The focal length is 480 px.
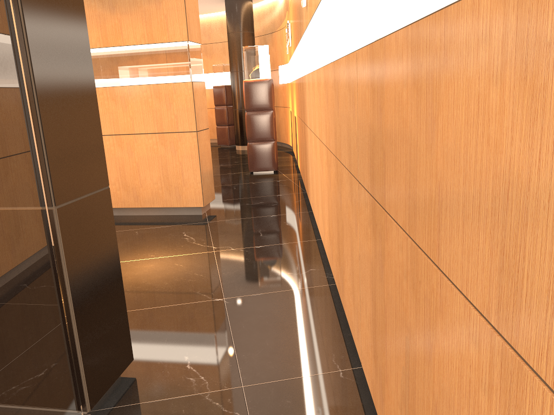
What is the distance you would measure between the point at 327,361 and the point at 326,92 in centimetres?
160

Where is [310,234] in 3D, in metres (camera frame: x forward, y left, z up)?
(4.46, -0.31, -0.25)

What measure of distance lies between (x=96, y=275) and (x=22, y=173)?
0.60m

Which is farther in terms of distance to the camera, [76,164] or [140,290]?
[140,290]

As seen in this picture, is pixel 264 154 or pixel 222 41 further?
pixel 222 41

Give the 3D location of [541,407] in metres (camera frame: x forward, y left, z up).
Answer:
(0.62, -0.34, -0.26)

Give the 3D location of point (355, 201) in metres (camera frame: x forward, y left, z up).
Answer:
(2.06, -0.34, 0.02)

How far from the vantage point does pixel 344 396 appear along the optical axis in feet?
6.87

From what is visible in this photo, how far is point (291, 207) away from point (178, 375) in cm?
336

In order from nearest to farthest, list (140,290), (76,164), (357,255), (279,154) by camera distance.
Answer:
(76,164) < (357,255) < (140,290) < (279,154)

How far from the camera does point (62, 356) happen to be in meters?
1.85

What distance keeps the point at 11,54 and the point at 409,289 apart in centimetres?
147

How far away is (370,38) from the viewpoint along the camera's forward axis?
1596 mm

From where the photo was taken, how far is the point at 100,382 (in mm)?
2082

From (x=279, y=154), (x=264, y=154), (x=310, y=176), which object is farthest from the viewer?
(x=279, y=154)

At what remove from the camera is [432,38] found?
38.0 inches

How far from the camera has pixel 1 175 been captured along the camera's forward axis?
1505mm

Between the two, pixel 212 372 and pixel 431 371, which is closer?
pixel 431 371

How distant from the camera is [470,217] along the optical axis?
2.69 feet

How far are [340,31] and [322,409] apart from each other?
1.71m

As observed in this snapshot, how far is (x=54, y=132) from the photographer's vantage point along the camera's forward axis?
1.79 metres

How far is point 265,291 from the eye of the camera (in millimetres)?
3237

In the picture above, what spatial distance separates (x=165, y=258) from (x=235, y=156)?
6251 millimetres
